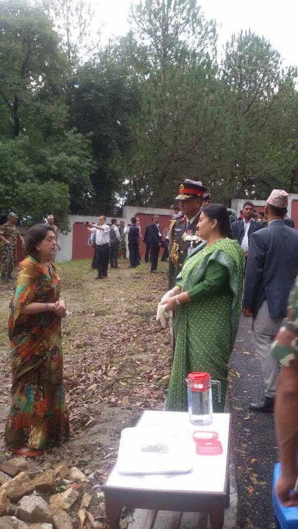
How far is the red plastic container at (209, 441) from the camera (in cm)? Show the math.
Endpoints: (194, 443), (221, 443)
True size ≈ 12.5 cm
Size in pixels = 221 - 194 = 27 px
Focal length ≈ 520 px
Distance from the camera = focal length * true size / size in pixels = 520 * 12.5 / 27 = 240.7 cm
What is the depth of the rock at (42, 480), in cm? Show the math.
Endpoints: (32, 480), (56, 480)
True size ≈ 16.4 cm
Size in pixels = 56 - 32 = 24 px
Distance from the camera = focal length * true size / size in pixels = 520 * 16.4 / 24 = 355.3 cm
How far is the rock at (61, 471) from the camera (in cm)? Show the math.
Endpoints: (61, 463), (61, 479)
True size ≈ 11.9 cm
Size in pixels = 479 - 463 = 16 px
Distance from the camera = focal length * true size / size in pixels = 520 * 11.9 / 16 = 386.8 cm
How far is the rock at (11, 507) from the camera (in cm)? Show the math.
Endpoints: (8, 499), (5, 514)
True size ≈ 9.1 cm
Size in pixels = sqrt((8 - 5)^2 + (514 - 499)^2) = 15 px
Distance from the camera = focal length * true size / size in pixels = 520 * 9.1 / 15 = 315.5 cm
